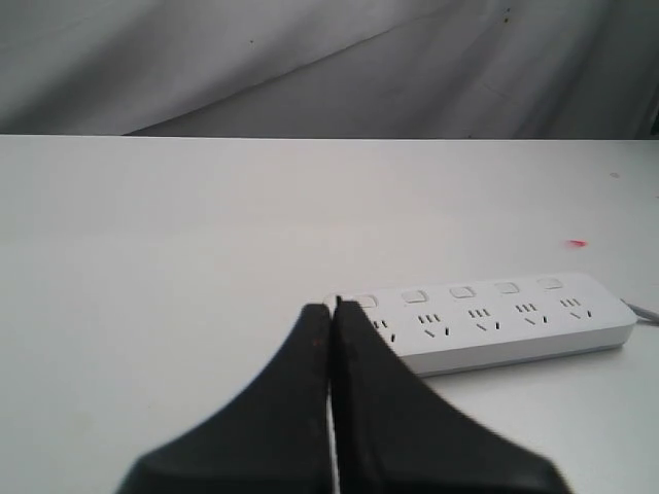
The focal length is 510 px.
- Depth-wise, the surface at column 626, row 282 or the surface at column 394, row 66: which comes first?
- the surface at column 626, row 282
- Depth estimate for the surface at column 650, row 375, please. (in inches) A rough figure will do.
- around 15 inches
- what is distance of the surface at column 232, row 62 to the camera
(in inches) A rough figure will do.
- around 39 inches
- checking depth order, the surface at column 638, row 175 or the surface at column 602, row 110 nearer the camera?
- the surface at column 638, row 175
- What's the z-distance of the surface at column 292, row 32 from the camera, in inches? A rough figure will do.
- around 39 inches
